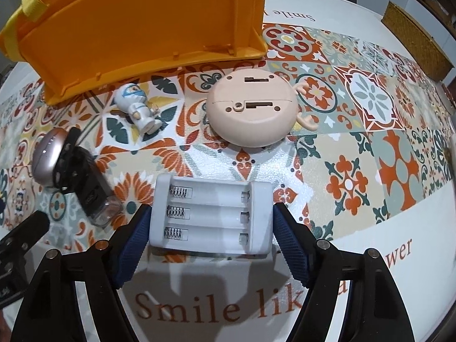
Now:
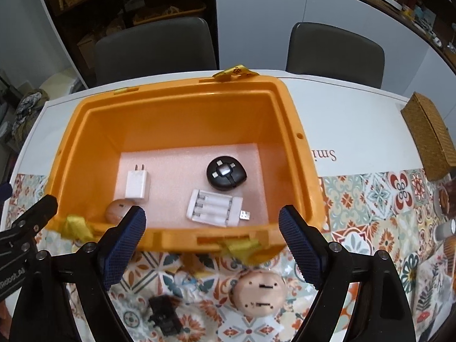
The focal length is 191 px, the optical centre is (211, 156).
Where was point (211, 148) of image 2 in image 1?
hidden
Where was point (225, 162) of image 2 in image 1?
hidden
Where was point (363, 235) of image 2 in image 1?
[373, 81]
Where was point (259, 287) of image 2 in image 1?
[246, 81]
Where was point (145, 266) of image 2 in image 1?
[88, 116]
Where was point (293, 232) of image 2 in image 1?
on the gripper
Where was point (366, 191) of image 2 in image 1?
[359, 48]
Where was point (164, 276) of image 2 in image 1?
[108, 119]
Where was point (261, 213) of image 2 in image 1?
hidden
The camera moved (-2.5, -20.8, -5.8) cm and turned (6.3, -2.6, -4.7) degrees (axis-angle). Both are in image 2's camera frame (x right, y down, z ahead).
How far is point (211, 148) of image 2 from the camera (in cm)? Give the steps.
In image 1: hidden, so can't triangulate
Depth by eye: about 32.9 cm
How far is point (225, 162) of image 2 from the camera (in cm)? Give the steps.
In image 1: hidden, so can't triangulate
Depth by eye: about 28.5 cm
